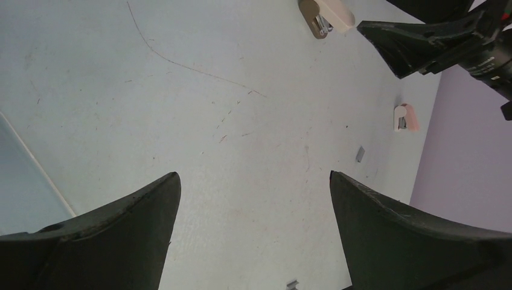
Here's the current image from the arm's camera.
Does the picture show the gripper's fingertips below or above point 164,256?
Above
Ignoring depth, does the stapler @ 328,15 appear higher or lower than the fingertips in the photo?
Higher
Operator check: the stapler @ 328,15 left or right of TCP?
Right
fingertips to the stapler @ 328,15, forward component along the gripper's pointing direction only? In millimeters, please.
About 236 mm
